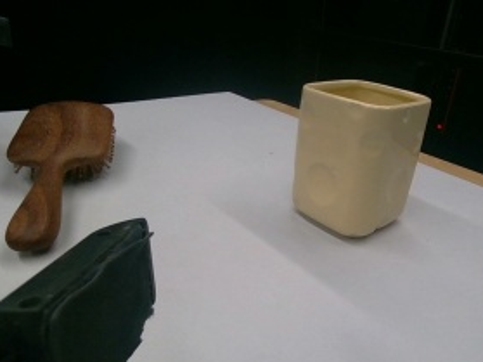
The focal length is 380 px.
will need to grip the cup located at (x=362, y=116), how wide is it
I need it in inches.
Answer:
3.8 in
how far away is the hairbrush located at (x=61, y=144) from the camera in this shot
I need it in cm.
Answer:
33.2 cm
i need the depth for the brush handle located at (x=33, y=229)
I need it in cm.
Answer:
24.8 cm
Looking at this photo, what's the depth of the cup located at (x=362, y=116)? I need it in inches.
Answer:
10.0 in
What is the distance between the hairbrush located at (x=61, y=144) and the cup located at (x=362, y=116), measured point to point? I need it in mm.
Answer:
264 mm
